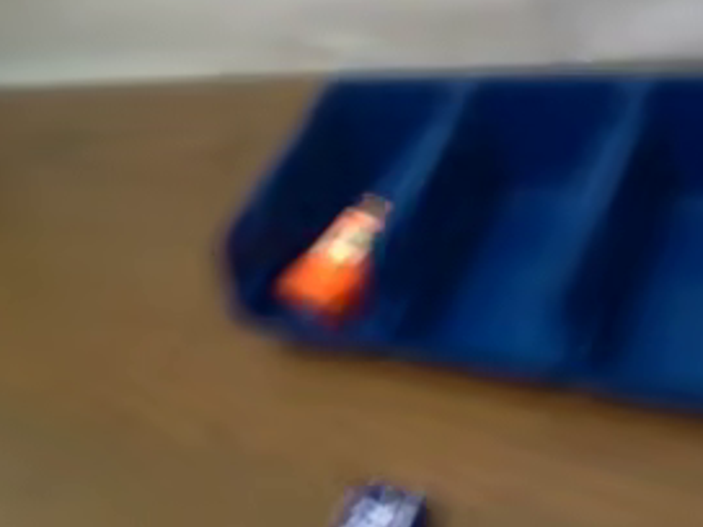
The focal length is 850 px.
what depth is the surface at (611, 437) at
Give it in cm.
approx. 39.2 centimeters

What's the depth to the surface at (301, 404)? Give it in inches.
approx. 18.7 inches

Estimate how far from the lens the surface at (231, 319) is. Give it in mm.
approx. 545 millimeters

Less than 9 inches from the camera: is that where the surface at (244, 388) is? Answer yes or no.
no

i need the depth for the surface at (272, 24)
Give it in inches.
approx. 27.8 inches

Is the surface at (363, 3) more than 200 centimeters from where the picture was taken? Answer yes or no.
no

